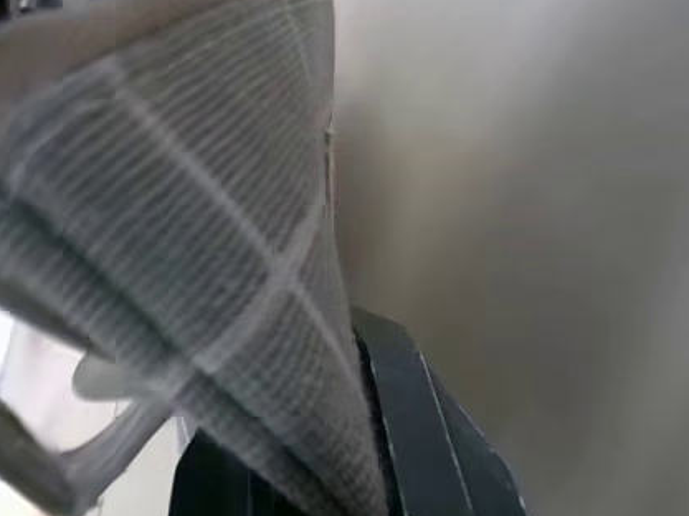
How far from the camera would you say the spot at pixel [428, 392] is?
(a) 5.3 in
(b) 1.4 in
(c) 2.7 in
c
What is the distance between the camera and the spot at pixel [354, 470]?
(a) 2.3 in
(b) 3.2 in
a
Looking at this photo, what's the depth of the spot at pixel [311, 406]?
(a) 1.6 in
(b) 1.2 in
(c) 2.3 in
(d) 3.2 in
c
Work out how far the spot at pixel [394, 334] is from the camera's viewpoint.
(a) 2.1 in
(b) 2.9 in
b
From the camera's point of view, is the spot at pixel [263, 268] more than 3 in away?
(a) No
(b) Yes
a
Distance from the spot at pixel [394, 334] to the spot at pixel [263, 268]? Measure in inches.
0.9 in.
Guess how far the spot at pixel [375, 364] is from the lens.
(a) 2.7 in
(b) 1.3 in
a
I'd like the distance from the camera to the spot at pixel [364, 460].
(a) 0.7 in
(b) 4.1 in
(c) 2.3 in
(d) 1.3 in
c
